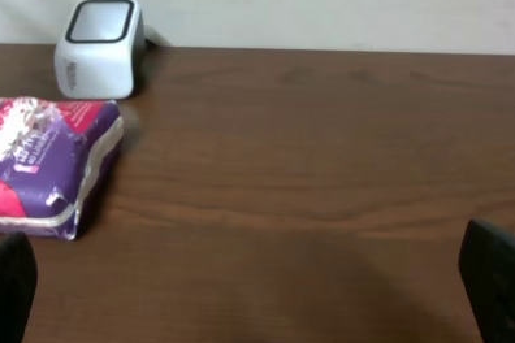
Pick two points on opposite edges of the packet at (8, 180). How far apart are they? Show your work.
Physical size ≈ 11.0 cm
Endpoints: (4, 231), (16, 98)
Apparent size = sqrt((16 - 4)^2 + (231 - 98)^2) = 134 px
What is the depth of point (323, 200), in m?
0.349
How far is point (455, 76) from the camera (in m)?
0.532
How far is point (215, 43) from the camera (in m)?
0.608
